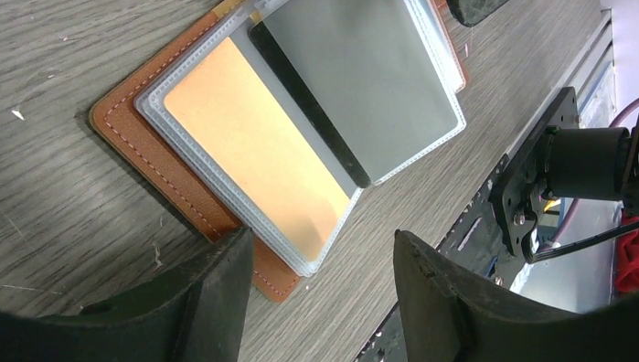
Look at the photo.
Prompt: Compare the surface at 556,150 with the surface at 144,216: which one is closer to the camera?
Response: the surface at 144,216

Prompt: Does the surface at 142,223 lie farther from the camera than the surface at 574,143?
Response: no

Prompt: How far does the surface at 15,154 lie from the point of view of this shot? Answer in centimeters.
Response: 10.7 cm

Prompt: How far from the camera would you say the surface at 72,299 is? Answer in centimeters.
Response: 11.8 cm

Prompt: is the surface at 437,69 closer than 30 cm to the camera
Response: yes

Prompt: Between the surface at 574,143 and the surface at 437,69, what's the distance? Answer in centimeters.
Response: 23.7 cm

